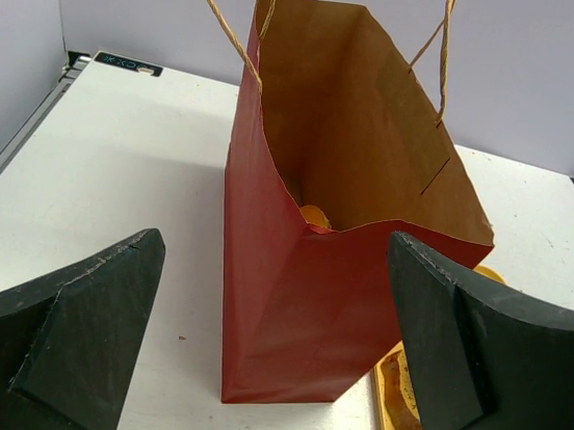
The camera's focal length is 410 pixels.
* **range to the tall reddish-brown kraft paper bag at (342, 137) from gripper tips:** 33.5 cm
